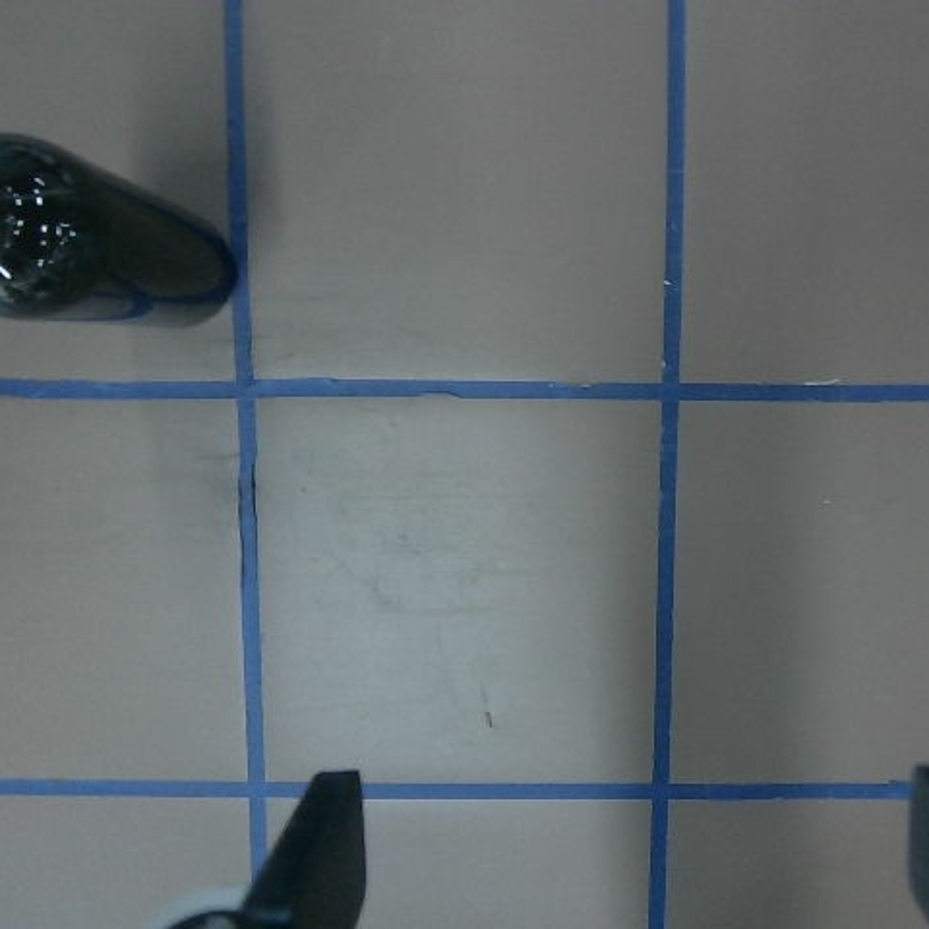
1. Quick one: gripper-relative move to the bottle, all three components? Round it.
left by 21 centimeters / up by 13 centimeters / forward by 19 centimeters
